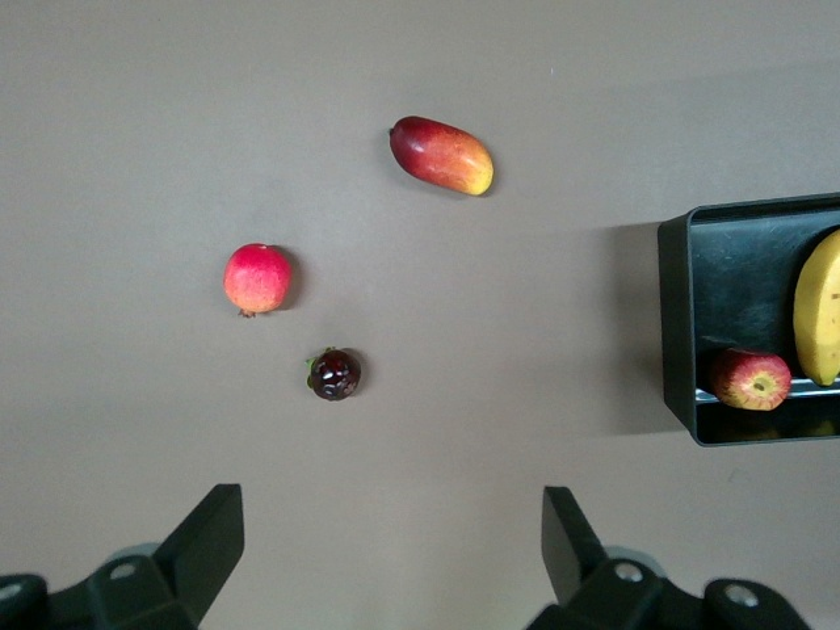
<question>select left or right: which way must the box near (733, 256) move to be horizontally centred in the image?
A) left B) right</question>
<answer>A) left</answer>
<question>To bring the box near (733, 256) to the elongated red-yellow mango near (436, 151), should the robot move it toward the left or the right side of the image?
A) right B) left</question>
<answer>B) left</answer>
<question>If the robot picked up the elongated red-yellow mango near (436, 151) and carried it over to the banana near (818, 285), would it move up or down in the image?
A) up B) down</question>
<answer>B) down</answer>
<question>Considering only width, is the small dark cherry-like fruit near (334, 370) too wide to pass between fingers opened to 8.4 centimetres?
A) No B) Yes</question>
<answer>A) No</answer>
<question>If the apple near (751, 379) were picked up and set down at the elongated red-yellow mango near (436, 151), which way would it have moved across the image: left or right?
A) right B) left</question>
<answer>B) left</answer>
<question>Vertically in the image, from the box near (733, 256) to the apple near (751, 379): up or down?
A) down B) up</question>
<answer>A) down</answer>
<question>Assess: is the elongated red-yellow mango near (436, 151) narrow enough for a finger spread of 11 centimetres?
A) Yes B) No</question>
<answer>A) Yes</answer>
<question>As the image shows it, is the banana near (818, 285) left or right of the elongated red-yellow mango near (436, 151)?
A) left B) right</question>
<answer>B) right</answer>
